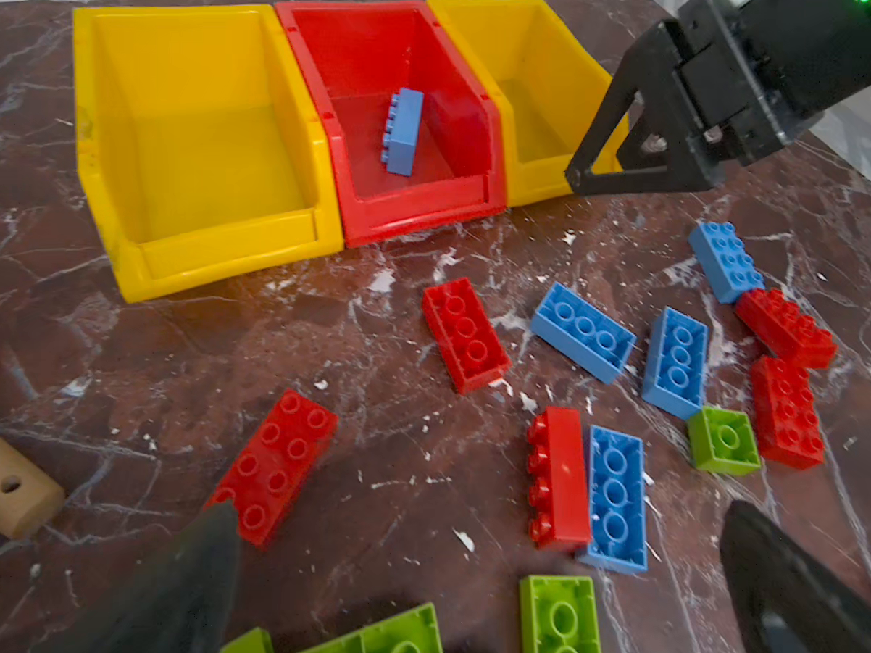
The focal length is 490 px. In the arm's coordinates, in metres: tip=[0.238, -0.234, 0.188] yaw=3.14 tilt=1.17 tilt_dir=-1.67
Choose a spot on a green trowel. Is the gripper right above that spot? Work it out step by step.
Green trowel: pixel (5, 490)
Spot straight below the gripper: (391, 624)
Offset right in the picture ≈ -0.171 m
Offset up in the picture ≈ 0.044 m
Picture right, in the arm's axes = (cos(yaw), sin(yaw)) = (cos(3.14), sin(3.14)) = (-1.000, 0.002)
Picture up, in the arm's axes = (-sin(yaw), cos(yaw)) = (-0.002, -1.000)
Move = offset right · picture right + offset up · picture up = -0.171 · (-1.000, 0.002) + 0.044 · (-0.002, -1.000) = (0.171, -0.044) m
Goal = tip + move = (0.238, -0.234) + (0.171, -0.044) = (0.409, -0.278) m
Length of the move = √(0.171² + (-0.044)²) = 0.177 m
Lined up (within 0.02 m)? 0.177 ≥ 0.02, so no
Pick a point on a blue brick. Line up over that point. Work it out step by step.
Blue brick: pixel (570, 324)
Spot straight below the gripper: (391, 624)
Offset right in the picture ≈ 0.105 m
Offset up in the picture ≈ 0.157 m
Picture right, in the arm's axes = (cos(yaw), sin(yaw)) = (cos(3.14), sin(3.14)) = (-1.000, 0.002)
Picture up, in the arm's axes = (-sin(yaw), cos(yaw)) = (-0.002, -1.000)
Move = offset right · picture right + offset up · picture up = 0.105 · (-1.000, 0.002) + 0.157 · (-0.002, -1.000) = (-0.105, -0.157) m
Goal = tip + move = (0.238, -0.234) + (-0.105, -0.157) = (0.133, -0.391) m
Length of the move = √((-0.105)² + (-0.157)²) = 0.189 m
Already lined up (within 0.02 m)? 0.189 ≥ 0.02, so no
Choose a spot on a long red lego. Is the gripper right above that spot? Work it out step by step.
Long red lego: pixel (275, 460)
Spot straight below the gripper: (391, 624)
Offset right in the picture ≈ -0.064 m
Offset up in the picture ≈ 0.062 m
Picture right, in the arm's axes = (cos(yaw), sin(yaw)) = (cos(3.14), sin(3.14)) = (-1.000, 0.002)
Picture up, in the arm's axes = (-sin(yaw), cos(yaw)) = (-0.002, -1.000)
Move = offset right · picture right + offset up · picture up = -0.064 · (-1.000, 0.002) + 0.062 · (-0.002, -1.000) = (0.064, -0.062) m
Goal = tip + move = (0.238, -0.234) + (0.064, -0.062) = (0.302, -0.296) m
Length of the move = √(0.064² + (-0.062)²) = 0.089 m
Lined up (within 0.02 m)? 0.089 ≥ 0.02, so no
